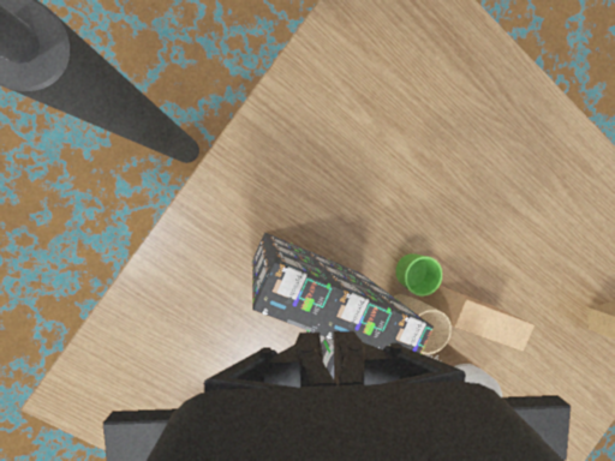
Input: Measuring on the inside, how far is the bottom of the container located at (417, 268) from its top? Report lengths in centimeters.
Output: Roughly 2.9 centimetres
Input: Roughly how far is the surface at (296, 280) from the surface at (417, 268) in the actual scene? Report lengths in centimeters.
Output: Roughly 25.2 centimetres
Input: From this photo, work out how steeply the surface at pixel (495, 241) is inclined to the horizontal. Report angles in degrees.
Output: Roughly 0°
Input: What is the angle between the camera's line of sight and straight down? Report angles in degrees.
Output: Roughly 12°
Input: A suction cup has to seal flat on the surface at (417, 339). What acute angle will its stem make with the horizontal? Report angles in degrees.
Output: Roughly 90°
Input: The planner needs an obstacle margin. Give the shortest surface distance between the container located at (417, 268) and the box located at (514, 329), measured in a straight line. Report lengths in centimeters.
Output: Roughly 1.7 centimetres
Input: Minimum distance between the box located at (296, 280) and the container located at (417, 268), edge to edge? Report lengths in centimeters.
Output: Roughly 4.4 centimetres
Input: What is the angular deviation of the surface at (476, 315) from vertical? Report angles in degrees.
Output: Roughly 90°
